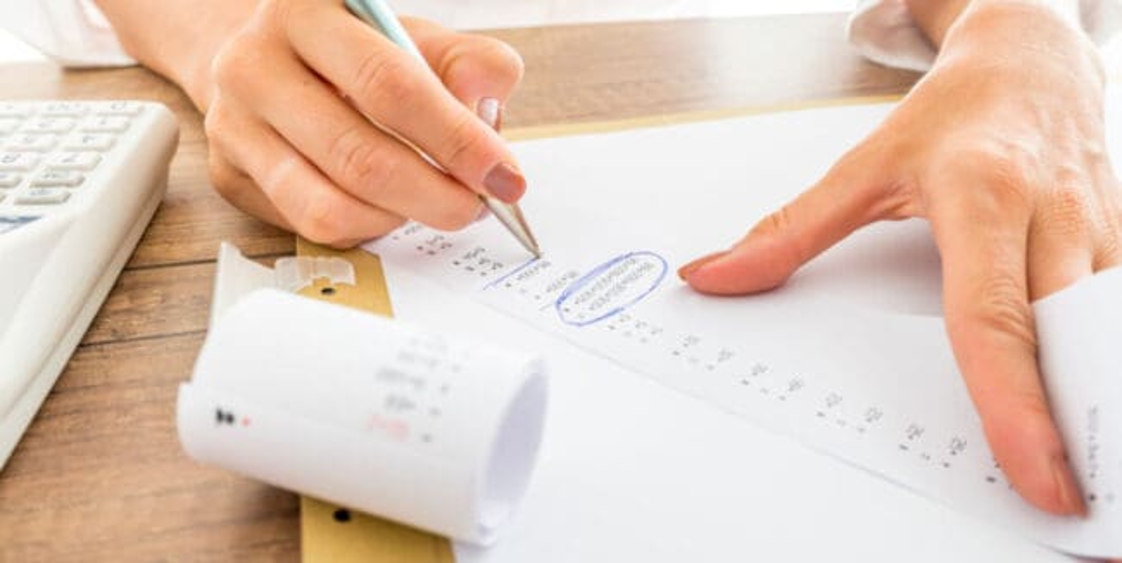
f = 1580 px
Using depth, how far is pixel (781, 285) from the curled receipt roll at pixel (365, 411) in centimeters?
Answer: 11.8 centimeters
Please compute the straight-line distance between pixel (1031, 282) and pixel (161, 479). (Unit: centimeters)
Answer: 16.6 centimeters
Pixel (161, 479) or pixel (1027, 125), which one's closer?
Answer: pixel (161, 479)
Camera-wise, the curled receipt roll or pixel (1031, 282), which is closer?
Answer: the curled receipt roll
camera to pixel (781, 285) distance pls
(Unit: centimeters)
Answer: 33.3 centimeters
